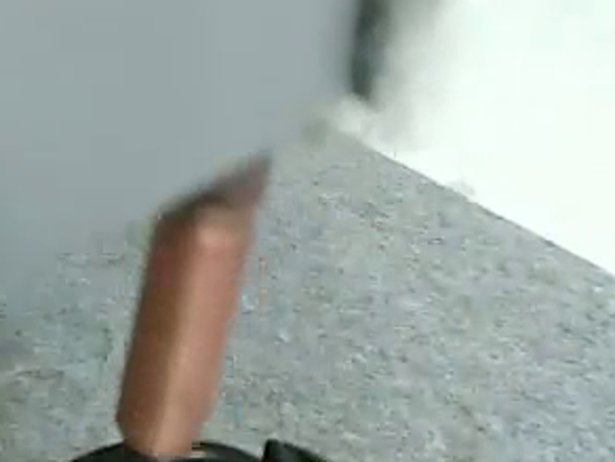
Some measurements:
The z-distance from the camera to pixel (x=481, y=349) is thirty-eight centimetres.
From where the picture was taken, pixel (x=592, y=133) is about forty-six centimetres away.
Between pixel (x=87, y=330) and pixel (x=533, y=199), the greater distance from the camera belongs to pixel (x=533, y=199).
